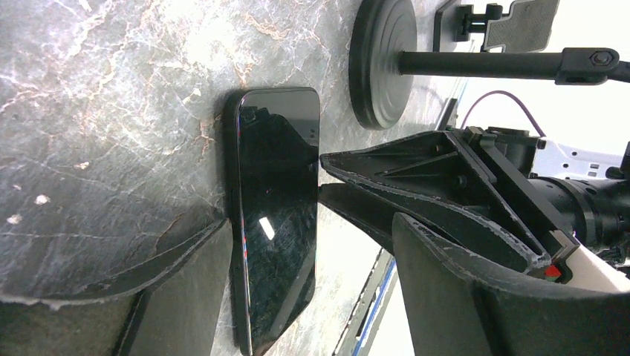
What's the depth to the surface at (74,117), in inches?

about 3.6 inches

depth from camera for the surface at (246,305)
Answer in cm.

about 16.5 centimeters

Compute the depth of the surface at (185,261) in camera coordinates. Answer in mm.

about 88 millimeters

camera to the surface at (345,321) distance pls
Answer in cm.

about 33.0 centimeters

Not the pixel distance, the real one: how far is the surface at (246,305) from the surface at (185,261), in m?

about 0.087 meters

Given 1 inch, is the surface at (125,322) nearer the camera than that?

no

